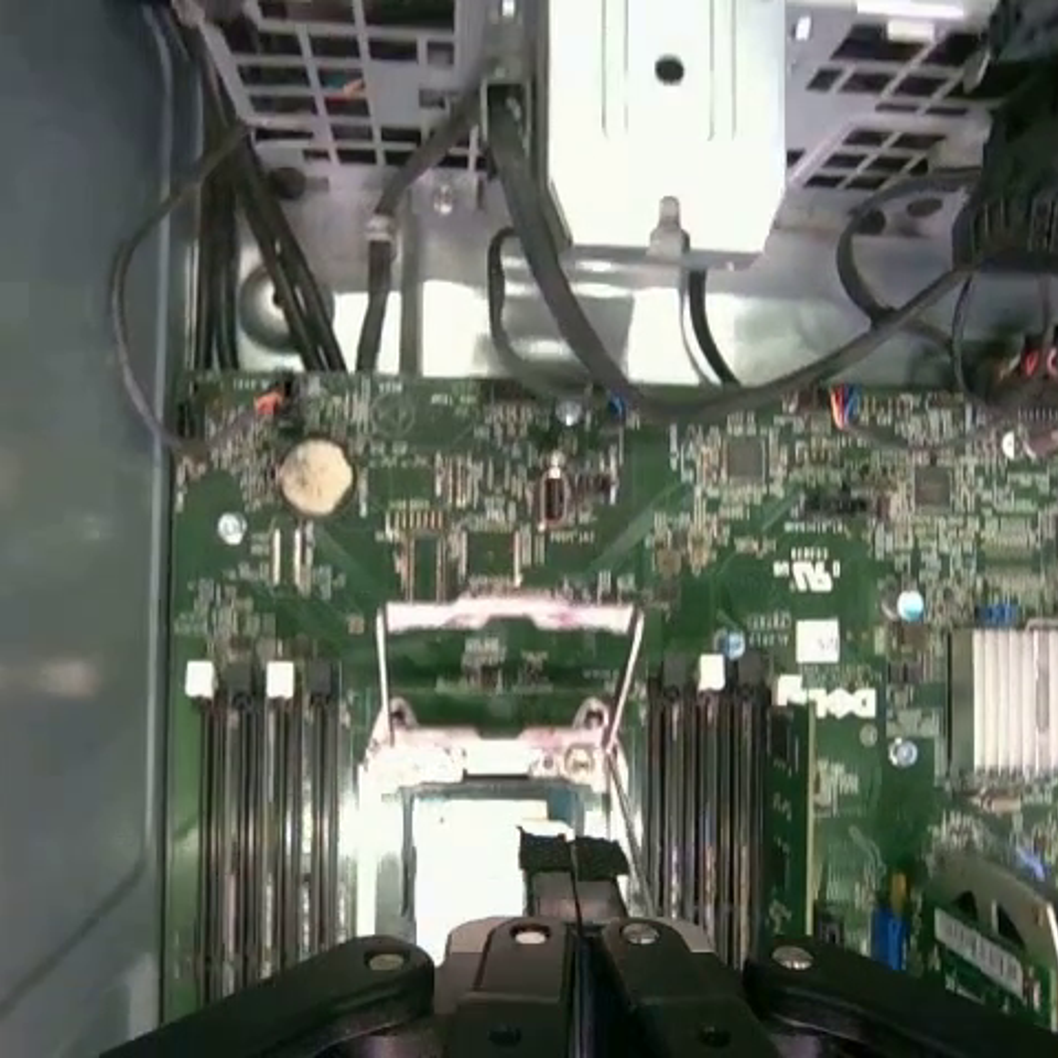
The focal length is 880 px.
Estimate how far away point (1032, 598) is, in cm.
26.3
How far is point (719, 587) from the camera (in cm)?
25.5
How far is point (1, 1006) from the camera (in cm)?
15.7
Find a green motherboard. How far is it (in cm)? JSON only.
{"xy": [765, 607], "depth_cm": 25.6}
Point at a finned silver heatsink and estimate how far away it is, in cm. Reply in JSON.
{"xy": [1034, 688], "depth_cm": 25.2}
